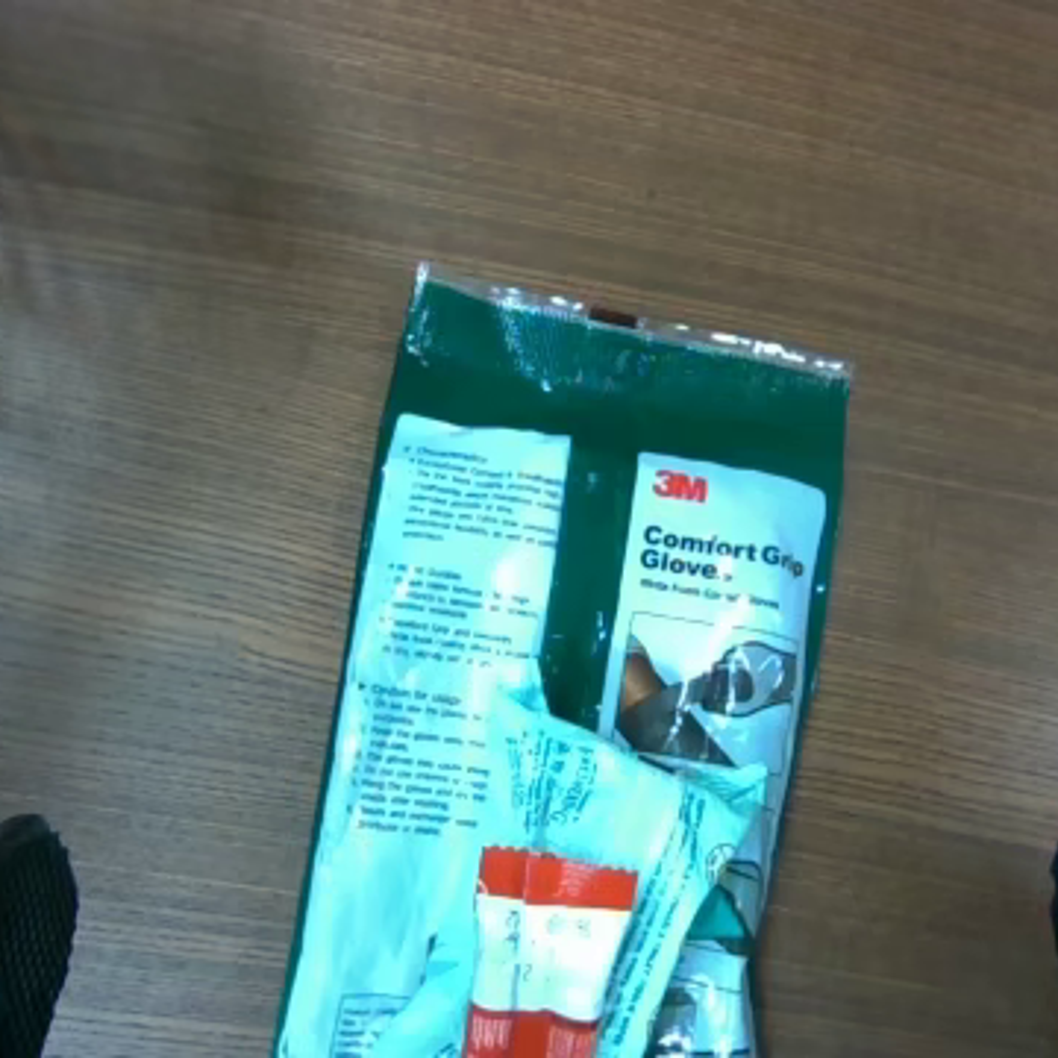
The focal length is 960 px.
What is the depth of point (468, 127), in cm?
30.1
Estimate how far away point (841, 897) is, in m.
0.278
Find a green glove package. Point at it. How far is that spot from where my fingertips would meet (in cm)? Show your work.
Where the fingertips would meet: pixel (563, 868), depth ≈ 9.5 cm
Green glove package: pixel (598, 553), depth ≈ 27.0 cm
Ahead = object depth - fingertip depth = 27.0 - 9.5 = 17.5 cm
Right of the fingertips ≈ 0.8 cm
Down from the fingertips ≈ -2.7 cm
Distance = √(ahead² + right² + down²) = √(17.5² + 0.8² + (-2.7)²) = 17.7 cm
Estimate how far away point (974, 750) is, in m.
0.291
